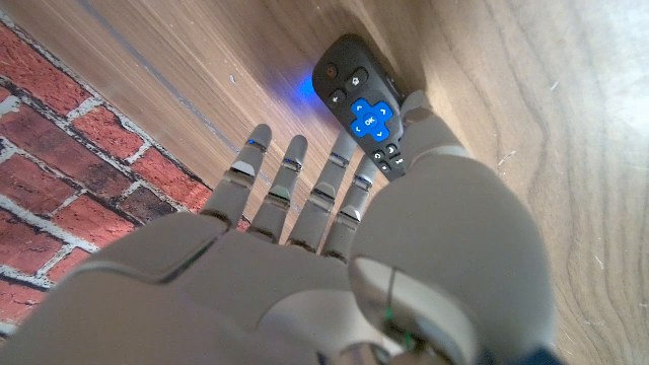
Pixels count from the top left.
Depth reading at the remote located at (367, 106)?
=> ~128 millimetres
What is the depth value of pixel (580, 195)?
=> ~131 millimetres
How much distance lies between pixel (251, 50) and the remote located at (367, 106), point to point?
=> ~105 millimetres
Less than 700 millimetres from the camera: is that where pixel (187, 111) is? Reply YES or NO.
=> YES
